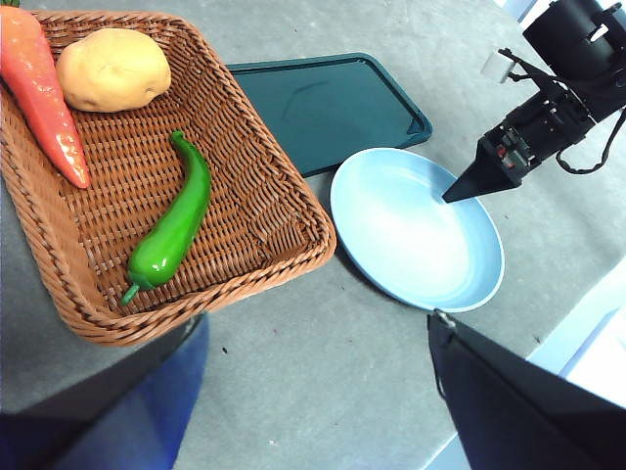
Looking at this photo, is the spot at (567,209) or the spot at (46,80) farther from where the picture was taken?
The spot at (567,209)

Camera-to-spot at (359,307) range?
396 mm

Tell me the distance from the camera to the spot at (571,221).
607 mm

I'm trying to figure out how much farther back the spot at (513,140) is than the spot at (499,452). Any idea?
327 mm

What is the distance between the spot at (567,209) and the spot at (499,452), measured point to point?
615 mm

Checking: how far is the spot at (517,101) from my camera right now?
743 mm

